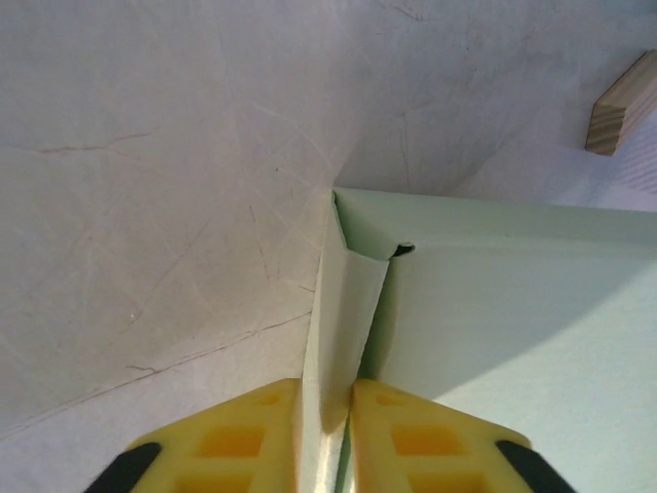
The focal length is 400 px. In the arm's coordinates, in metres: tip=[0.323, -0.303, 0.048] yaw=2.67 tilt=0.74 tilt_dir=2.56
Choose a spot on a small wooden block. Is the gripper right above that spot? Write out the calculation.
Small wooden block: at (628, 103)
Where the gripper would land: (326, 400)
Gap right in the image: about 0.205 m
Gap up in the image: about 0.040 m
Image right, in the arm's axes = (cos(yaw), sin(yaw)) = (cos(2.67), sin(2.67)) = (-0.891, 0.454)
Image up, in the arm's axes = (-sin(yaw), cos(yaw)) = (-0.454, -0.891)
Move = gap right * image right + gap up * image up = 0.205 * (-0.891, 0.454) + 0.040 * (-0.454, -0.891) = (-0.201, 0.057) m
New position = tip + move = (0.323, -0.303) + (-0.201, 0.057) = (0.122, -0.246) m
Distance to move = sqrt((-0.201)^2 + 0.057^2) = 0.209 m
Lined up (within 0.02 m)? 0.209 >= 0.02, so no
